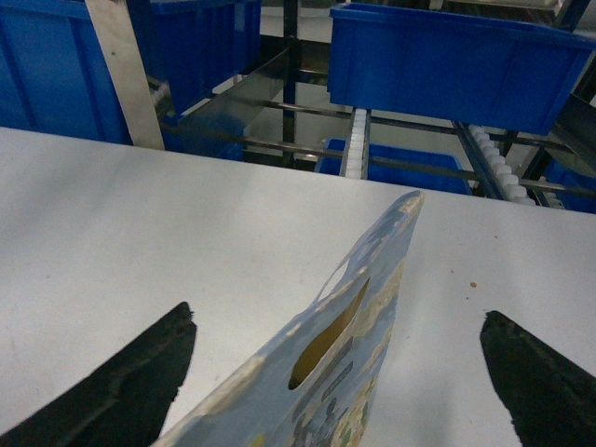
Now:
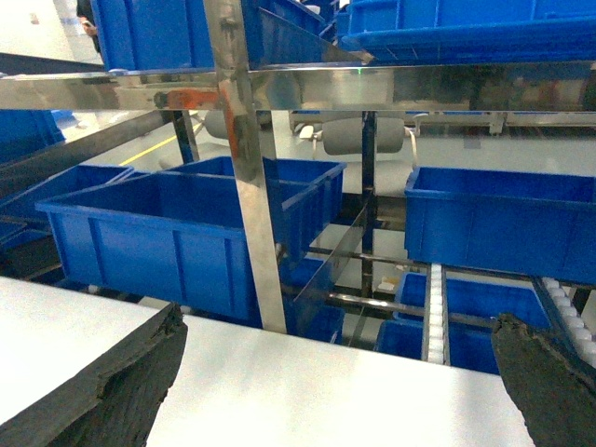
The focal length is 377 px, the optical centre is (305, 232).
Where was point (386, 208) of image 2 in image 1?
[312, 58]
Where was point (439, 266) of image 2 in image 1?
[363, 110]
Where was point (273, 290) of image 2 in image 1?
[136, 77]
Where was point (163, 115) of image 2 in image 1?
out of view
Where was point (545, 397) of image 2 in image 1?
on the gripper
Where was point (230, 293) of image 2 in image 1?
[94, 108]
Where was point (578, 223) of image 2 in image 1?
[516, 57]
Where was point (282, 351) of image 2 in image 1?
[156, 166]
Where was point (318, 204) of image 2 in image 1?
[226, 30]
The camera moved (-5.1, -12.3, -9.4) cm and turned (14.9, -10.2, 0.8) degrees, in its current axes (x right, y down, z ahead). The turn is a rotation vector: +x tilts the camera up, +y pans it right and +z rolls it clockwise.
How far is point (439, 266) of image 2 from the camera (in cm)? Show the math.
Match in image 1: (363, 110)
Lens distortion: small
Without the rotation = (363, 110) rotated by (-14.9, 10.2, -0.8) degrees = (429, 208)
Disparity in y = 208 - 266 = -58 px
Pixels from centre = 208 - 232 = -24 px
Depth = (focal length * move down - pixels from centre * move ahead) / disparity = (377 * (-12.3) - (-24) * (-9.4)) / (-58) = (-4637.1 - 225.6) / (-58) = -4862.7 / (-58) = 83.8 cm
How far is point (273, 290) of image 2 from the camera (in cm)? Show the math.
Match in image 1: (136, 77)
Lens distortion: small
Without the rotation = (136, 77) rotated by (-14.9, 10.2, -0.8) degrees = (218, 190)
Disparity in y = 190 - 290 = -100 px
Pixels from centre = 190 - 232 = -42 px
Depth = (focal length * move down - pixels from centre * move ahead) / disparity = (377 * (-12.3) - (-42) * (-9.4)) / (-100) = (-4637.1 - 394.8) / (-100) = -5031.9 / (-100) = 50.3 cm
